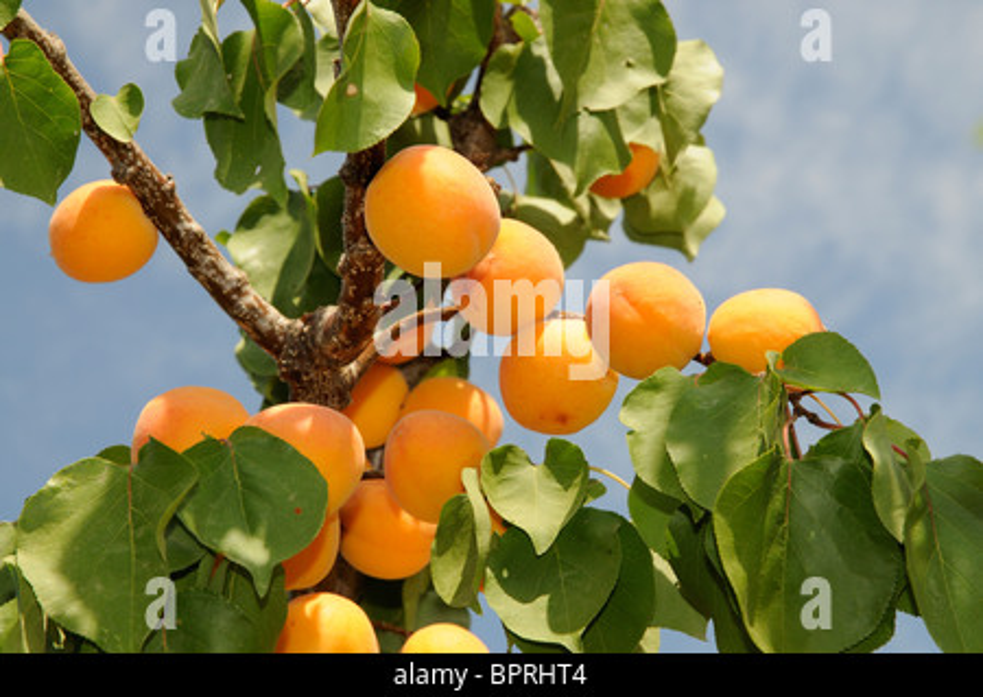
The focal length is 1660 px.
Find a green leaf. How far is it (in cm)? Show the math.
Pixel: (101, 542)
Endpoints: (68, 630), (151, 442)
Size in pixels = √((151 - 68)² + (630 - 442)²) = 206 px
Real size ≈ 6.6 cm
Depth = focal length × real size / size in pixels = 1660 × 6.6 / 206 = 53.2 cm
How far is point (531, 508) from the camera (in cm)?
56.2
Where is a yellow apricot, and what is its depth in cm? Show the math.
Pixel: (431, 210)
Endpoints: (376, 173), (488, 250)
Size in pixels = √((488 - 376)² + (250 - 173)²) = 136 px
Real size ≈ 4.8 cm
Depth = focal length × real size / size in pixels = 1660 × 4.8 / 136 = 58.6 cm
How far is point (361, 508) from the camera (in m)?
0.648
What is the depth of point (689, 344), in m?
0.618
